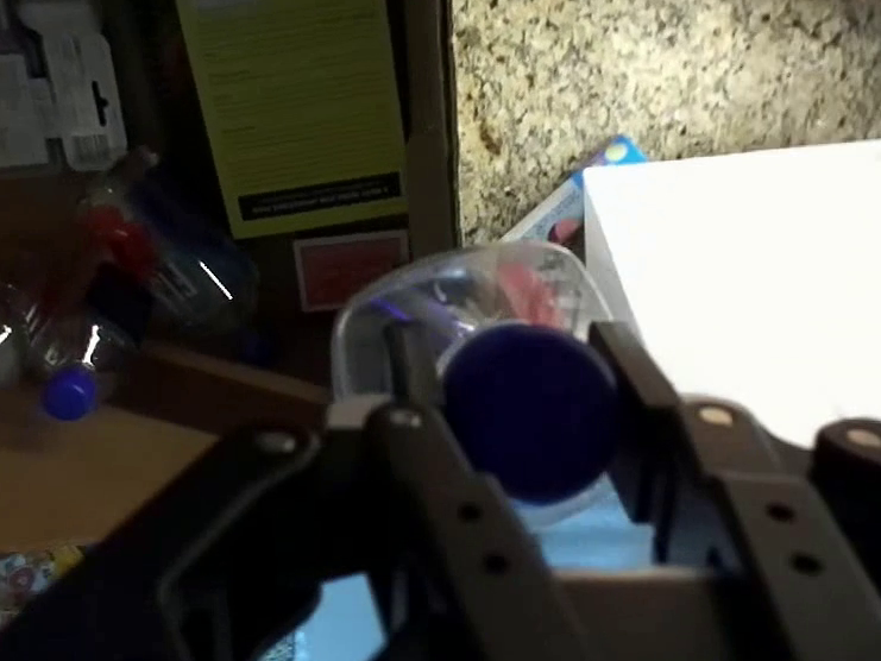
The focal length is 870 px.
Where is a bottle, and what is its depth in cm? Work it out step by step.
Location: (90, 337)
Endpoints: (57, 315), (118, 373)
Size in pixels = sqrt((118 - 57)^2 + (373 - 315)^2) = 84 px
Physical size ≈ 5.8 cm
Distance from the camera = focal length * physical size / size in pixels = 870 * 5.8 / 84 = 60.1 cm
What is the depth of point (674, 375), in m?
0.42
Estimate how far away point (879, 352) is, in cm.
42.0
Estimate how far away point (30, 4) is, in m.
0.56
